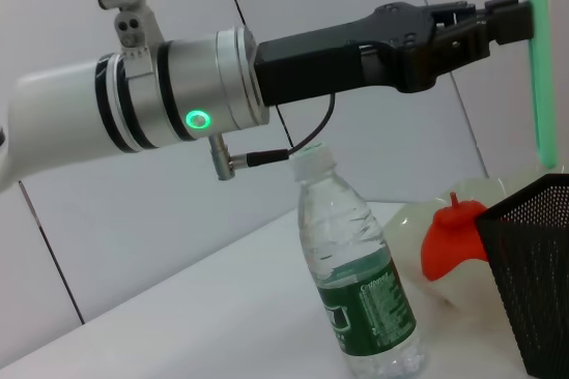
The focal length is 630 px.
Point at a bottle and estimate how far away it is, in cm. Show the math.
Position in the image: (357, 280)
Edges: (313, 279), (388, 250)
Apparent size = √((388 - 313)² + (279 - 250)²) = 80 px
Physical size ≈ 5.8 cm
Distance = focal length · physical size / apparent size = 630 · 5.8 / 80 = 45.7 cm
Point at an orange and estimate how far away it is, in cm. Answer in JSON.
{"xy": [450, 240], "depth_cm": 52.8}
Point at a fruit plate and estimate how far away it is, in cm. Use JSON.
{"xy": [485, 191], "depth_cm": 62.4}
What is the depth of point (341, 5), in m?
0.799
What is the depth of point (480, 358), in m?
0.440
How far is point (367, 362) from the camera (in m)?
0.445
